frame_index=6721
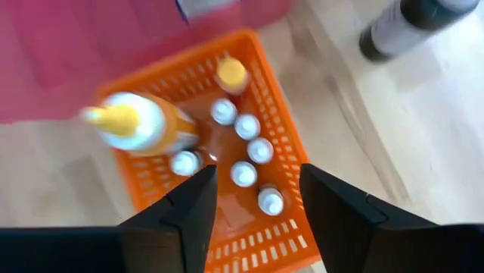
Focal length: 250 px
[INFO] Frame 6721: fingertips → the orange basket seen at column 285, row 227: 10.3cm
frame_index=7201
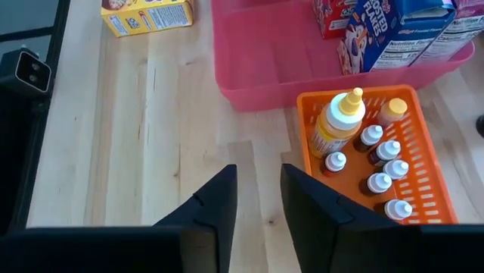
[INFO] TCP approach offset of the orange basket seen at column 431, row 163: 9.4cm
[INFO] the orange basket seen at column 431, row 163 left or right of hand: right
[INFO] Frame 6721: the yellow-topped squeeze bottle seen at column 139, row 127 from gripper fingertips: 6.1cm
